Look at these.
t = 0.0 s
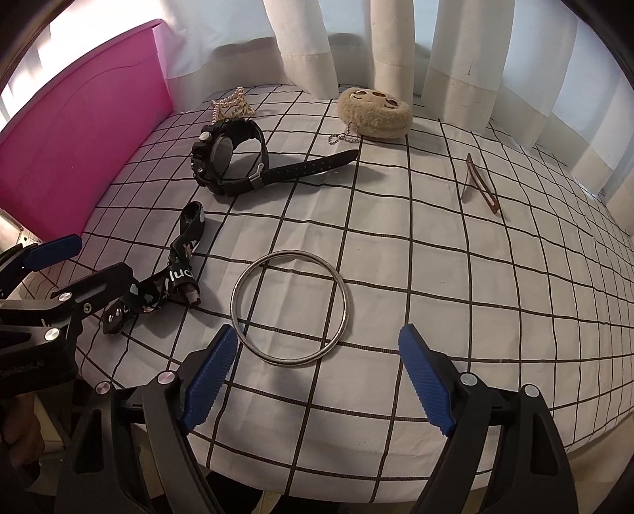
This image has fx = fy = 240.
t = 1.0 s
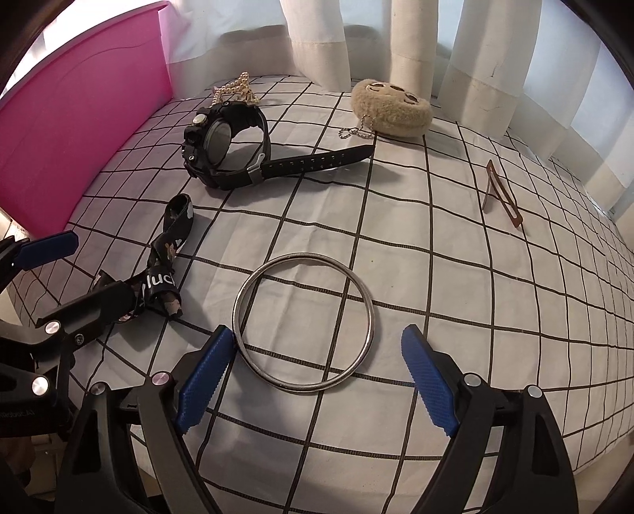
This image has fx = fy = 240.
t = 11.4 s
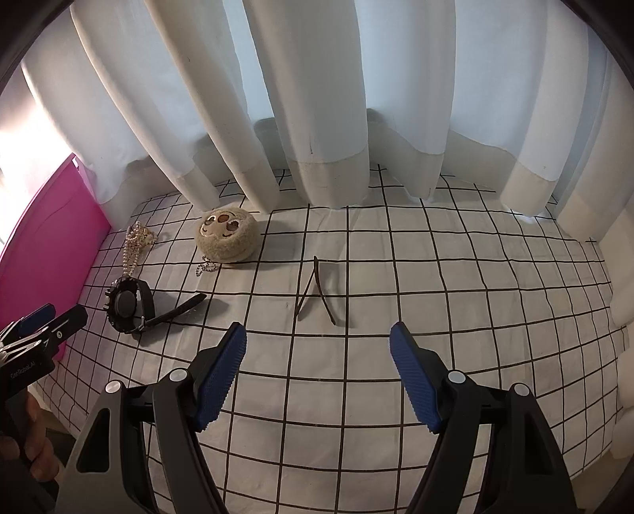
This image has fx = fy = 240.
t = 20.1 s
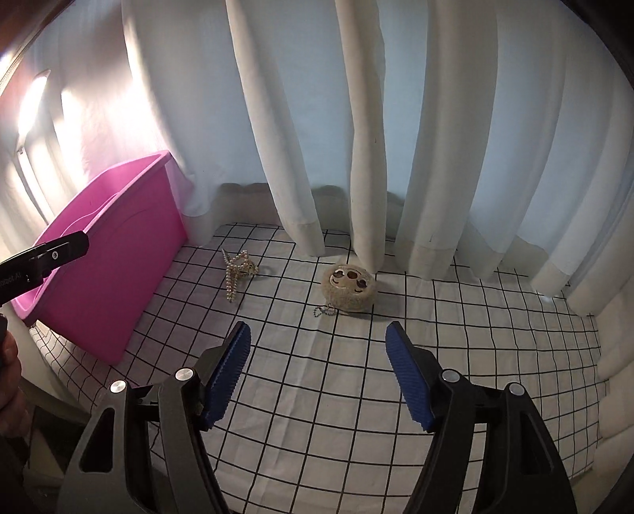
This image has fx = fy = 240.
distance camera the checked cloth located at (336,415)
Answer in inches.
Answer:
9.3 inches
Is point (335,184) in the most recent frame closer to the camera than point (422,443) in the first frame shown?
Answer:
No
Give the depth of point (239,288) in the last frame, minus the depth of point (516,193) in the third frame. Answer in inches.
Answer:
5.1 inches
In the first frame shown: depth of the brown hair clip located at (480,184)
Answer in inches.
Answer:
7.4 inches
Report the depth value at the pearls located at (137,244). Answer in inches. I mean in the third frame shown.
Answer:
11.2 inches
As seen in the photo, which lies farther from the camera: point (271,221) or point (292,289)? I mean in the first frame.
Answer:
Point (271,221)
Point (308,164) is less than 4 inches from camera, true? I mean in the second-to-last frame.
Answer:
No
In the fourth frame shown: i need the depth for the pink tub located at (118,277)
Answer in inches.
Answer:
10.4 inches
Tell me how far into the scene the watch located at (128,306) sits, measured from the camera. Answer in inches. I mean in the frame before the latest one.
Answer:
8.9 inches
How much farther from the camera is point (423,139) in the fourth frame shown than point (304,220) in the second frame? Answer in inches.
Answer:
2.8 inches
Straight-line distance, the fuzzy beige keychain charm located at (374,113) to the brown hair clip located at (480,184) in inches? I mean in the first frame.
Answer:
4.7 inches
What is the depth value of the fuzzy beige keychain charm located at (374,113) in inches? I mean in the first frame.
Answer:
7.1 inches
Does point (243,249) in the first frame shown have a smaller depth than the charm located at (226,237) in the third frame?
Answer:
Yes
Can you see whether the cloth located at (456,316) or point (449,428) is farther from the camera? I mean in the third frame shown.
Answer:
The cloth located at (456,316)
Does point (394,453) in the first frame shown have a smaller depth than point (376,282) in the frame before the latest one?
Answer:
Yes
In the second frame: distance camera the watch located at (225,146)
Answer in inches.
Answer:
6.4 inches
